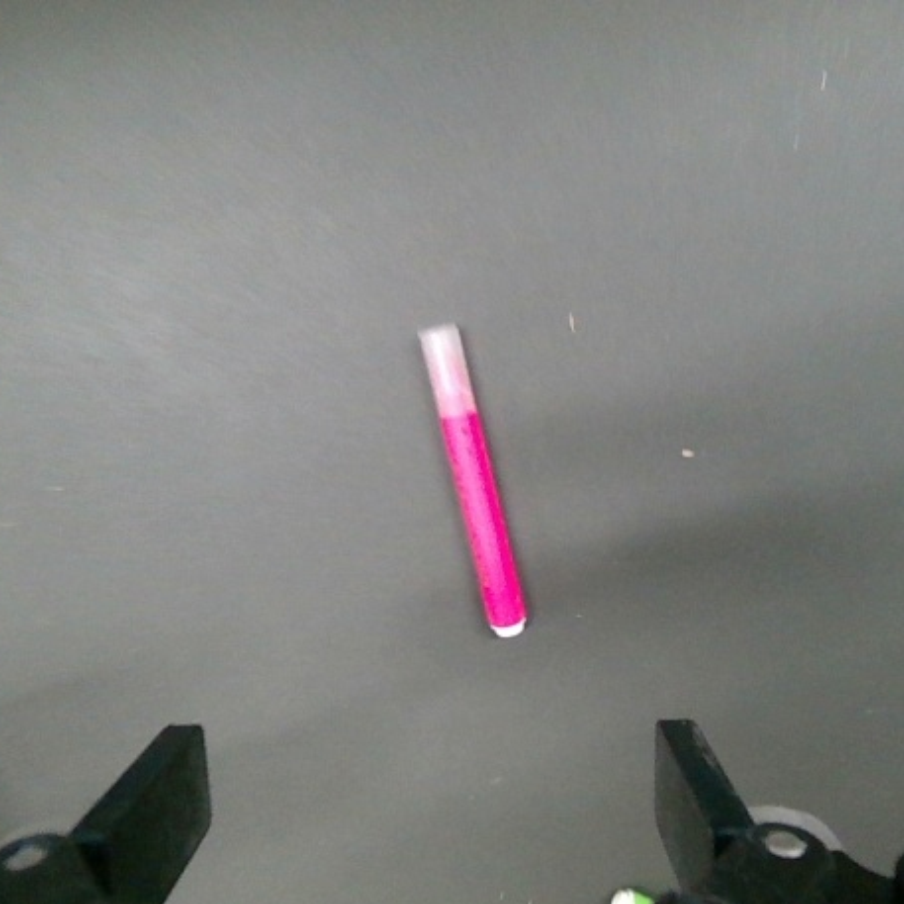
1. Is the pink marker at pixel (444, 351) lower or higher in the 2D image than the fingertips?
higher
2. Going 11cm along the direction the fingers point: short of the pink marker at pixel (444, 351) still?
yes
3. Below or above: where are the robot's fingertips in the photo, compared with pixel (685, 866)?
above
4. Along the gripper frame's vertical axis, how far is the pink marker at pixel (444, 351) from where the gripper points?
up: 10.2cm
